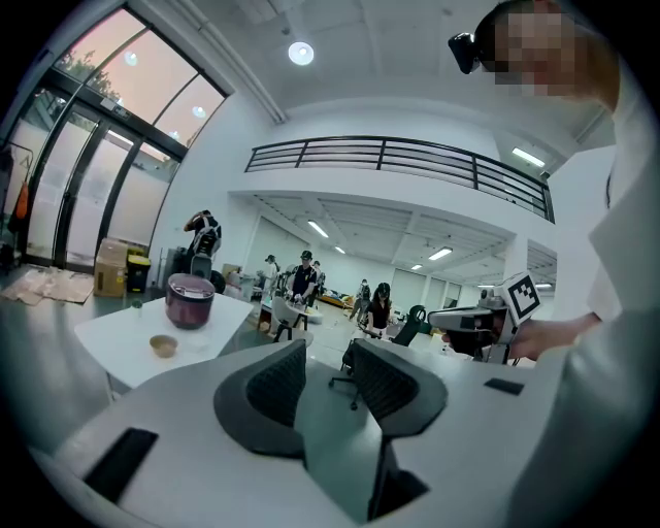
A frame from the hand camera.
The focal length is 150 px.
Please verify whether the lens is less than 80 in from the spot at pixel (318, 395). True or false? True
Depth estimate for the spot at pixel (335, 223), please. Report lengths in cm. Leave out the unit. 414.6
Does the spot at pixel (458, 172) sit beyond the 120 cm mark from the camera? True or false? True
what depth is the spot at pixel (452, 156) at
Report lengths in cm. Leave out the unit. 186.6
